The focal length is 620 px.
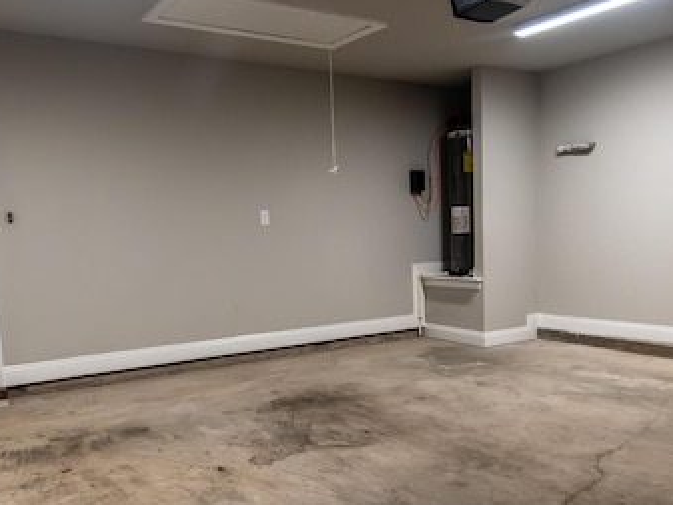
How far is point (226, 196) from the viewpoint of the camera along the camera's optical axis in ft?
18.4

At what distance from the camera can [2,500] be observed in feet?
9.37

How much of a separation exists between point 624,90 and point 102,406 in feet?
16.7

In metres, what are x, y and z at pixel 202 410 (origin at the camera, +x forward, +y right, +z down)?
(4.15, -0.89, 1.06)

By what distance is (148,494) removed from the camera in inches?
112

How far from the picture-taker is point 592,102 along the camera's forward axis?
5.83 meters

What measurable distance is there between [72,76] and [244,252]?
196cm

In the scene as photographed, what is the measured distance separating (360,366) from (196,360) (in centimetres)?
143

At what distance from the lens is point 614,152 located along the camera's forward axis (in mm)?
5653

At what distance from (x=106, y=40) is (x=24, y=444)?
309 cm

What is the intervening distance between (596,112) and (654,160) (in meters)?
0.75

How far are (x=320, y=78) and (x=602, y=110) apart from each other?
2693 mm

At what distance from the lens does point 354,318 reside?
6.28m

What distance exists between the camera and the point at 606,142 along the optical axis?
5.72 meters

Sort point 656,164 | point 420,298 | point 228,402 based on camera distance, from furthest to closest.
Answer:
point 420,298, point 656,164, point 228,402

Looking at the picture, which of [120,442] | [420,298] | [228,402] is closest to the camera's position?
[120,442]

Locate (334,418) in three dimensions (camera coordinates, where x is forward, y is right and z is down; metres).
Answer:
(3.89, -0.01, 1.06)

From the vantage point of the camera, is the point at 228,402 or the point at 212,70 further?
the point at 212,70

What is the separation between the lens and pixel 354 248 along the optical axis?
6.29 m

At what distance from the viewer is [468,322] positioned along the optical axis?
6133 millimetres

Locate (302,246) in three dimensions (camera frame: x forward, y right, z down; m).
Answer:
(5.99, -0.32, -0.05)

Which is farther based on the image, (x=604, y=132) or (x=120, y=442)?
(x=604, y=132)

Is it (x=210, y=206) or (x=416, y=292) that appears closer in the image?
(x=210, y=206)
